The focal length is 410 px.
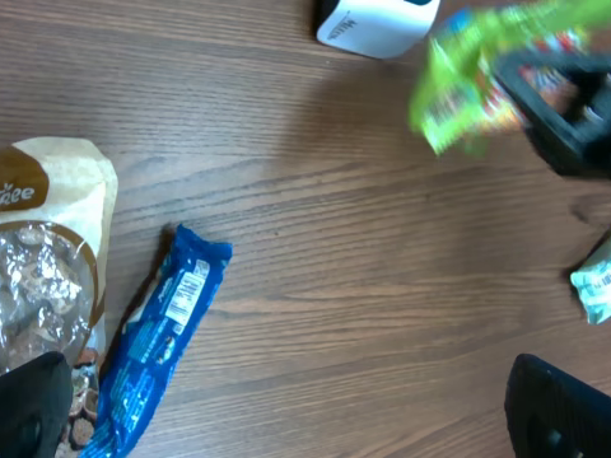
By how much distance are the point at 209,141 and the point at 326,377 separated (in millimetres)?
240

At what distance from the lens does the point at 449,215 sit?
1.470 feet

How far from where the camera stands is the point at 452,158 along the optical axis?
1.462 ft

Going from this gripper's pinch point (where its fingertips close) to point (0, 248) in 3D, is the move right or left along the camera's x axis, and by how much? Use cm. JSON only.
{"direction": "left", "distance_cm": 17.4}

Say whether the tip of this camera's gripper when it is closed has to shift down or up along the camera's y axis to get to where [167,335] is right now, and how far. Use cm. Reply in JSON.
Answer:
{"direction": "down", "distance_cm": 4.1}

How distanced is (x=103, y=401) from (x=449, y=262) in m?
0.352

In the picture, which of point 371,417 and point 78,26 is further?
point 371,417

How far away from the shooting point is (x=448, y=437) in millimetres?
465

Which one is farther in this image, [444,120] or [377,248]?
[377,248]

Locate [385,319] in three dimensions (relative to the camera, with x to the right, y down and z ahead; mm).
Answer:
(79, 91, 418)

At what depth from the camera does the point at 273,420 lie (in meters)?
0.370

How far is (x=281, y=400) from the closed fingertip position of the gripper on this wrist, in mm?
304

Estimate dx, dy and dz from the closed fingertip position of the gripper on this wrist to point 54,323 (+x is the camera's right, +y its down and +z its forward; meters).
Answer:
(-0.152, 0.026, 0.154)

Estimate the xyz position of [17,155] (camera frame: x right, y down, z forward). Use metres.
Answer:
(-0.175, -0.044, 0.239)

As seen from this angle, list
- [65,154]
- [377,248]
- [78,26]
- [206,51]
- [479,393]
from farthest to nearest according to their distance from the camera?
1. [479,393]
2. [377,248]
3. [206,51]
4. [78,26]
5. [65,154]

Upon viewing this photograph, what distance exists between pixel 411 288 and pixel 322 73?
229 mm

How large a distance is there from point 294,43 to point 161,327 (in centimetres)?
25.9

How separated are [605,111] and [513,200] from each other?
25.2 centimetres

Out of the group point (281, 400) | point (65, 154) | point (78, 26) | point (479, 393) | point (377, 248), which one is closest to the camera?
point (65, 154)

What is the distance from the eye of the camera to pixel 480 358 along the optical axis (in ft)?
1.576

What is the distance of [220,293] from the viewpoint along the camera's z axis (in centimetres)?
34.2

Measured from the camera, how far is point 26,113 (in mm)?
274

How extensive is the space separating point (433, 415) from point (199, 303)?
1.005ft

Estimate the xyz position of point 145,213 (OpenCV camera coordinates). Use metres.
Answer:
(-0.123, -0.012, 0.312)

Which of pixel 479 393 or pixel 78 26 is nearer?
pixel 78 26

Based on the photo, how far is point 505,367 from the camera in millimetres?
499

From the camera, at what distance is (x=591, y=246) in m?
0.558
